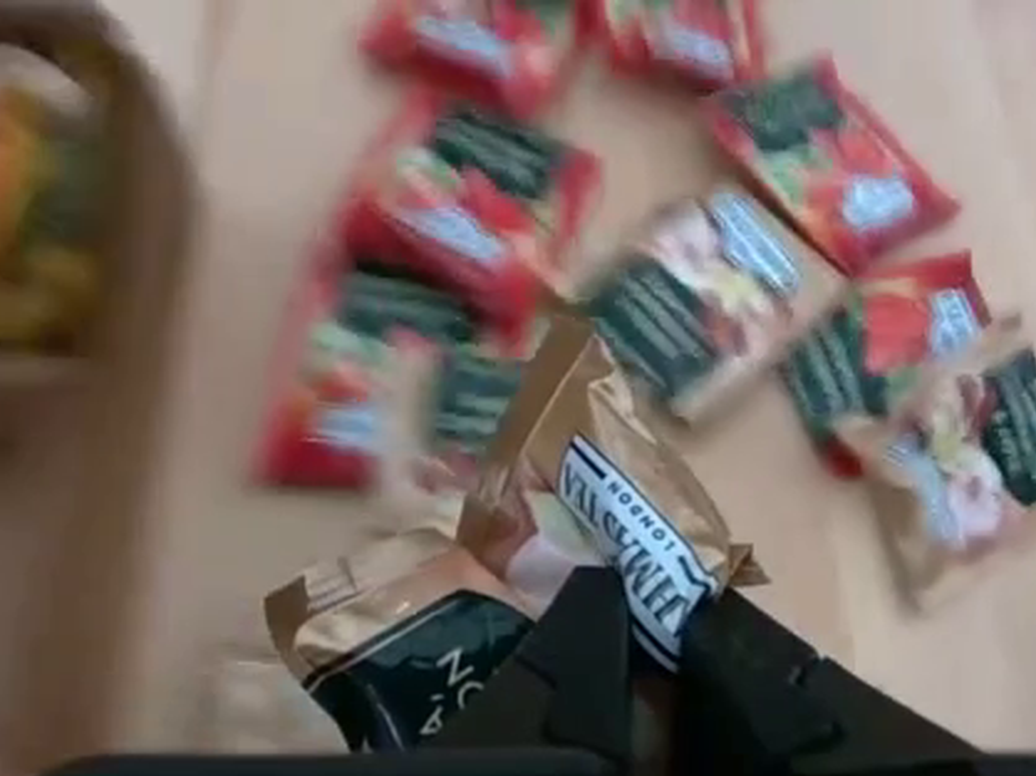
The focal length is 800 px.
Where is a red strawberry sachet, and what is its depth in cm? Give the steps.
Position in the image: (811, 145)
Edge pixels: (759, 85), (901, 244)
Apparent size = sqrt((901 - 759)^2 + (244 - 85)^2) = 213 px
Physical size ≈ 7.4 cm
Depth = focal length * physical size / apparent size = 800 * 7.4 / 213 = 27.8 cm
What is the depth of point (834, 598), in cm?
22.0
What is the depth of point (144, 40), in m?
0.252
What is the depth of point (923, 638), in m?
0.220
